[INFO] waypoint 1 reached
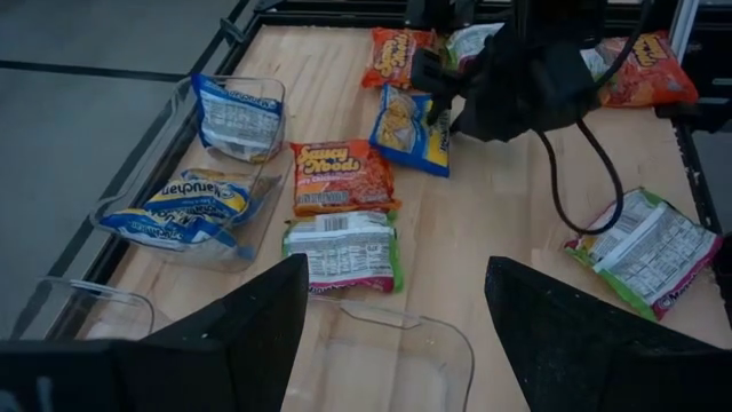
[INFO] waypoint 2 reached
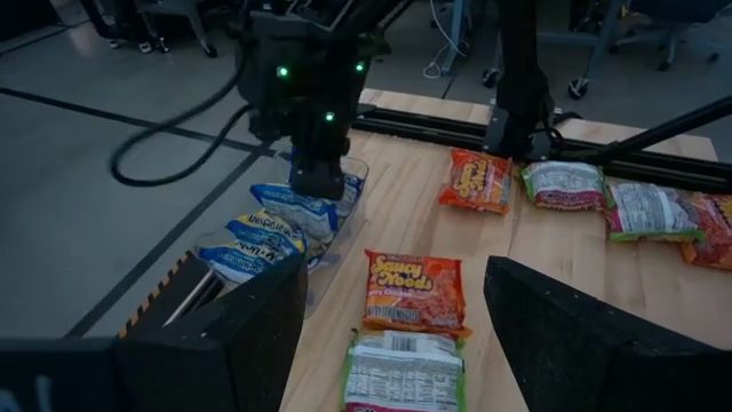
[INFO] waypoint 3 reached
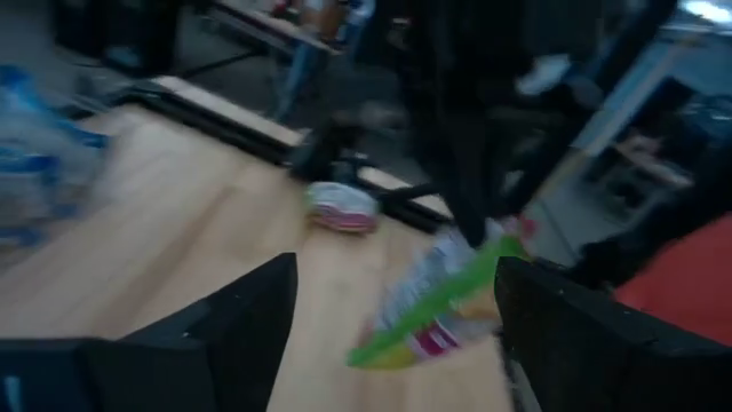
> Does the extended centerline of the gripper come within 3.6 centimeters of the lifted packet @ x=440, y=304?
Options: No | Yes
No
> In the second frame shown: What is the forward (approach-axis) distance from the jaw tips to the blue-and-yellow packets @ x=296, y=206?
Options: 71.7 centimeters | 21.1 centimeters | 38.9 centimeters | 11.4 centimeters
38.9 centimeters
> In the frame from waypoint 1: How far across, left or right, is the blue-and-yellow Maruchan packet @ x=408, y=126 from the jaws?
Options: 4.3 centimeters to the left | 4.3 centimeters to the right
4.3 centimeters to the right
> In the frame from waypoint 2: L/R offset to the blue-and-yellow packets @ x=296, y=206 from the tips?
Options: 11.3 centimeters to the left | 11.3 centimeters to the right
11.3 centimeters to the left
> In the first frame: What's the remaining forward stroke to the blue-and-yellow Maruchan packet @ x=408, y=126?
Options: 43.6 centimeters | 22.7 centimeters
43.6 centimeters
